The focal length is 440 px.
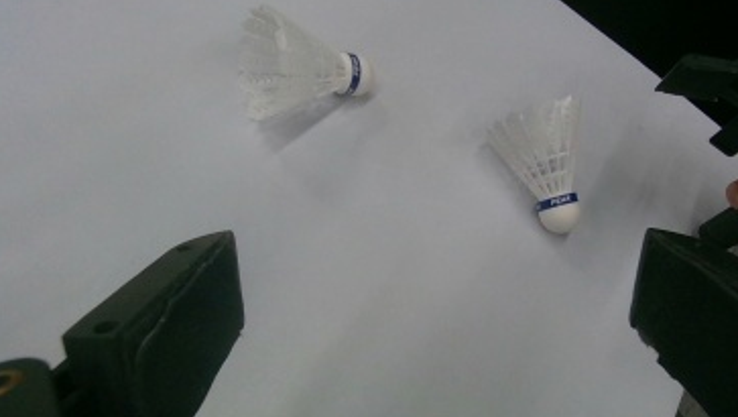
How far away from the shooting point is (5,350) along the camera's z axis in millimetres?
186

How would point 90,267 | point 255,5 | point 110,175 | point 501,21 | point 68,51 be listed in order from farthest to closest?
point 501,21
point 255,5
point 68,51
point 110,175
point 90,267

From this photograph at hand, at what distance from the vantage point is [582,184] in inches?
12.36

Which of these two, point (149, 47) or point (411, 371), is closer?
point (411, 371)

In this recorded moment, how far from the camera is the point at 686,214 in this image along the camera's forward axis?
327 millimetres

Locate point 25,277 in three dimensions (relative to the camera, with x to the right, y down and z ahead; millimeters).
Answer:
(-151, 31, 200)

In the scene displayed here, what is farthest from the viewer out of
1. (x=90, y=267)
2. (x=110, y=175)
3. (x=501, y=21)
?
(x=501, y=21)

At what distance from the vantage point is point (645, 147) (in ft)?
1.151

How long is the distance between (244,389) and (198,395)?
14.3cm

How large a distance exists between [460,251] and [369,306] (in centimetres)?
6.8

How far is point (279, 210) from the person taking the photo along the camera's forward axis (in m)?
0.246

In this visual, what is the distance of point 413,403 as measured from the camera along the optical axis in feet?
0.704

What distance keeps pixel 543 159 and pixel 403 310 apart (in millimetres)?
127

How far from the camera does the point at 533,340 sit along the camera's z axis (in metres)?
0.247

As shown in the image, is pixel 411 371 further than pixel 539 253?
No

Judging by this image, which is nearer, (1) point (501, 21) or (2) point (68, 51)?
(2) point (68, 51)

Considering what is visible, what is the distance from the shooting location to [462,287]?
251mm

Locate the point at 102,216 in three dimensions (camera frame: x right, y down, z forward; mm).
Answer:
(-129, 4, 221)

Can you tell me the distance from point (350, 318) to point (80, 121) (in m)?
0.177

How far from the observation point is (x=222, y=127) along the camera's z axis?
0.262m

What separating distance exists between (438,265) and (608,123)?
0.697ft

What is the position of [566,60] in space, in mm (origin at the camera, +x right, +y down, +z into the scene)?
(172, -129, 377)

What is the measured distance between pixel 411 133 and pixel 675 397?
9.15 inches
